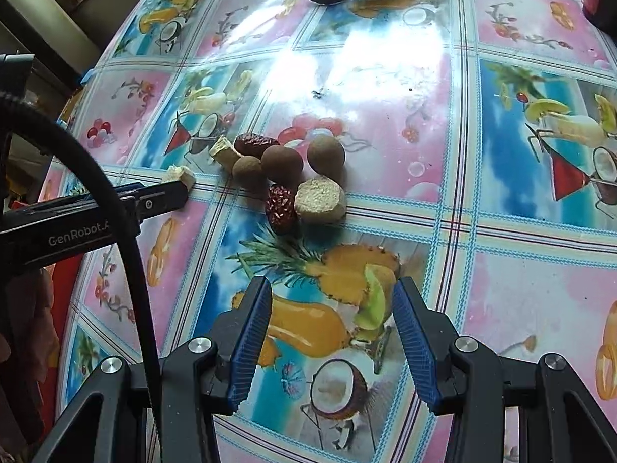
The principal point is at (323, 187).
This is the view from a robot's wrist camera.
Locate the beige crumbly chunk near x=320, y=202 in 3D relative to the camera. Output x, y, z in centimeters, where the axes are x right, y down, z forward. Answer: (-0.4, -0.3, 16.8)
